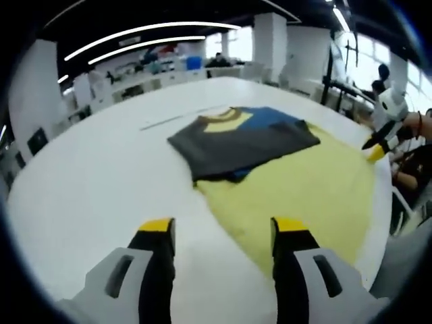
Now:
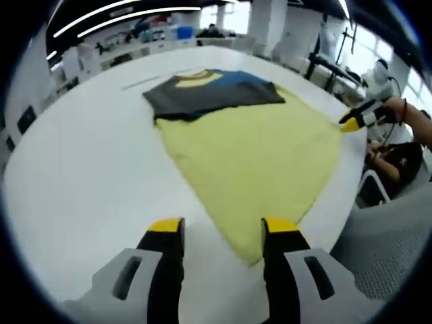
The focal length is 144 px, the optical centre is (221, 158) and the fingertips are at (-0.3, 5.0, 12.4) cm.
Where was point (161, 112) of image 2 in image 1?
[201, 172]
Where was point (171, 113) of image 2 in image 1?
[213, 172]
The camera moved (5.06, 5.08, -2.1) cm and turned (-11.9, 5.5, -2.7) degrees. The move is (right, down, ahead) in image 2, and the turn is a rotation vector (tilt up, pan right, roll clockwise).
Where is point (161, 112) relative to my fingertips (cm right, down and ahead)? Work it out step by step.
Same point in image 1: (201, 172)
Lens distortion: too large to triangulate
Depth by eye ≈ 23.0 cm
Right of the camera ≈ -10.5 cm
Down from the camera ≈ -8.2 cm
Offset = (right, down, depth) − fingertips = (-10.5, -8.2, 23.0) − (-0.3, 5.0, 12.4) = (-10.2, -13.2, 10.6) cm
Between the fingers? no
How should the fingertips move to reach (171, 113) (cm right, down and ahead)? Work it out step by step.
Same point in image 1: (213, 172)
Lens distortion: too large to triangulate
Depth by eye ≈ 22.9 cm
Right of the camera ≈ -8.6 cm
Down from the camera ≈ -7.8 cm
Offset = (right, down, depth) − fingertips = (-8.6, -7.8, 22.9) − (-0.3, 5.0, 12.4) = (-8.3, -12.8, 10.5) cm
Between the fingers? no
